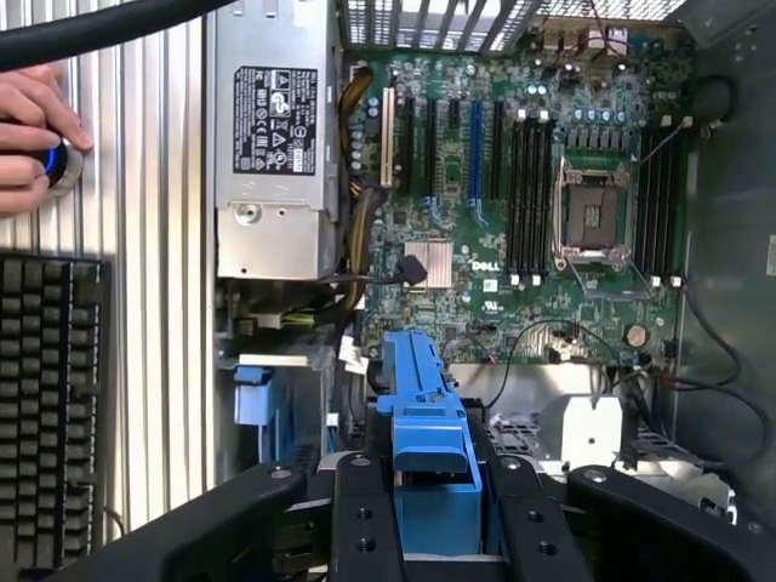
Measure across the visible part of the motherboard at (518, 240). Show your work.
Real size ≈ 30.0 cm
Edges: (518, 362), (520, 46)
Size in pixels = sqrt((520 - 518)^2 + (362 - 46)^2) = 316 px
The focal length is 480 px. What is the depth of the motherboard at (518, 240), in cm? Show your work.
Distance from the camera = focal length * real size / size in pixels = 480 * 30.0 / 316 = 45.6 cm
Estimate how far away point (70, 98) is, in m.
0.45
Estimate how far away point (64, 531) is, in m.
0.45
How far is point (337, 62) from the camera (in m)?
0.38
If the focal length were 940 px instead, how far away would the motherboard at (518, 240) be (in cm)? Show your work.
Distance from the camera = focal length * real size / size in pixels = 940 * 30.0 / 316 = 89.2 cm
